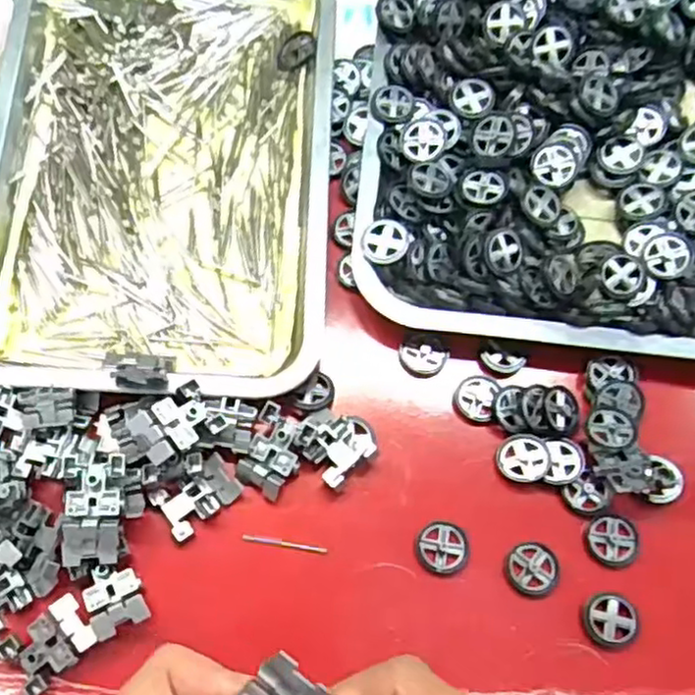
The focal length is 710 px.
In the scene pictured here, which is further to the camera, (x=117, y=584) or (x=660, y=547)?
(x=660, y=547)

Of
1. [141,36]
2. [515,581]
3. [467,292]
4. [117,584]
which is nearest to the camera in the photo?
[117,584]

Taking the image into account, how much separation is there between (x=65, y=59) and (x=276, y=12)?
14.6 cm

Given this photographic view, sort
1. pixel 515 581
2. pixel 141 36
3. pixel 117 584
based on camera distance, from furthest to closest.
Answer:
1. pixel 141 36
2. pixel 515 581
3. pixel 117 584

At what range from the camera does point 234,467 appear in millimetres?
375

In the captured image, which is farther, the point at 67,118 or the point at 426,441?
the point at 67,118

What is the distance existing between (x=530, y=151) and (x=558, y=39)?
8.1cm

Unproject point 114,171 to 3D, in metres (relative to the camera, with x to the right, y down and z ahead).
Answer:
(-0.149, -0.111, 0.449)

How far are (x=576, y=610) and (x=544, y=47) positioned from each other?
1.122ft

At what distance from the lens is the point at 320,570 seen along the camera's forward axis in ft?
1.185

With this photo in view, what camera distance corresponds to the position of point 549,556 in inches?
14.81

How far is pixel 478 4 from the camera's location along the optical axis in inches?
19.45

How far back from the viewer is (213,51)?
49.1 centimetres

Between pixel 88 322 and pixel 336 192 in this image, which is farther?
pixel 336 192

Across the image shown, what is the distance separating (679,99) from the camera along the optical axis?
1.665ft

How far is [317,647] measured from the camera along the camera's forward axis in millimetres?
346

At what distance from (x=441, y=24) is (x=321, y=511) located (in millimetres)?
317

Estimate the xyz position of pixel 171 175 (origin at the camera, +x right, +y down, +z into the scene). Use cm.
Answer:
(-11.3, -10.8, 45.3)

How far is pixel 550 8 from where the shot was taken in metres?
0.507

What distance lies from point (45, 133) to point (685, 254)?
15.50 inches

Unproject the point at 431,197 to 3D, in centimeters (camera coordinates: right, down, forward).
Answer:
(4.7, -8.6, 43.8)

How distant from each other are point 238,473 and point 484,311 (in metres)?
0.166

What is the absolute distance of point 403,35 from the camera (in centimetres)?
48.2
